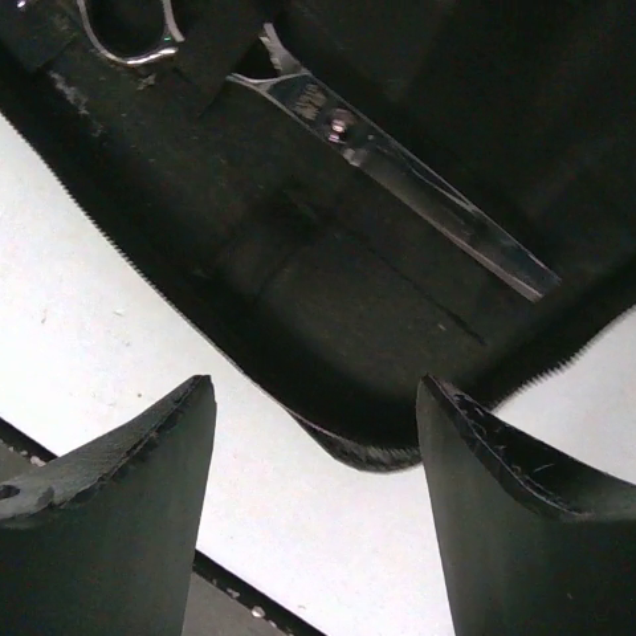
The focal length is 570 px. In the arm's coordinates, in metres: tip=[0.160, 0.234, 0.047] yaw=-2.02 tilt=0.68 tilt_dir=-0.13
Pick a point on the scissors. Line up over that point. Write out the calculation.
Scissors: at (294, 92)
Where the gripper would land: (339, 352)
Error right in the image ≈ -0.012 m
Error up in the image ≈ 0.075 m
Image right, in the arm's axes = (cos(yaw), sin(yaw)) = (cos(-2.02), sin(-2.02)) = (-0.434, -0.901)
Image up, in the arm's axes = (-sin(yaw), cos(yaw)) = (0.901, -0.434)
Move = error right × image right + error up × image up = -0.012 × (-0.434, -0.901) + 0.075 × (0.901, -0.434) = (0.073, -0.022) m
Target = tip + move = (0.160, 0.234) + (0.073, -0.022) = (0.233, 0.212) m
Distance to move = √(0.073² + (-0.022)²) = 0.076 m
Lined up already (within 0.02 m)? 0.076 ≥ 0.02, so no
